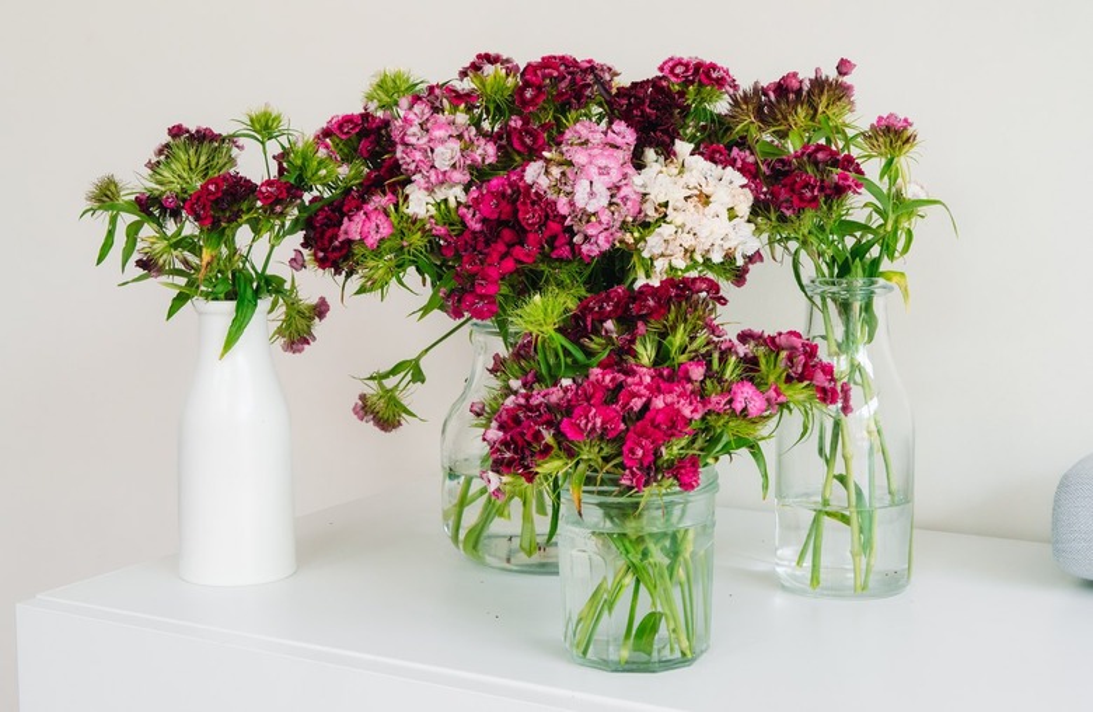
Q1. Tell me how far into the scene the glass rim seen at (639, 498) sits, measured from the camera. Reply in plain English.
A1. The glass rim seen at (639, 498) appears at a camera distance of 1.07 m.

Q2. What's the range from the camera to the tall glass bottle vase seen at (848, 459)? Reply in plain English.
A2. Seen from the camera, the tall glass bottle vase seen at (848, 459) lies at a depth of 1.22 m.

Q3. The burgundy flower cluster seen at (643, 390) nearer to the lens than the white ceramic bottle vase seen at (234, 459)?
A3. Yes.

Q4. Need to know how much deeper the spot at pixel (887, 53) is than the spot at pixel (674, 352). Reply in plain English.
A4. Relative to the spot at pixel (674, 352), the spot at pixel (887, 53) is further back by 0.34 m.

Q5. Does the spot at pixel (961, 297) fall at a range of less than 2.6 m from the camera?
A5. Yes.

Q6. i need the depth for the spot at pixel (429, 145)
Reply in plain English.
A6. The spot at pixel (429, 145) appears at a camera distance of 1.19 m.

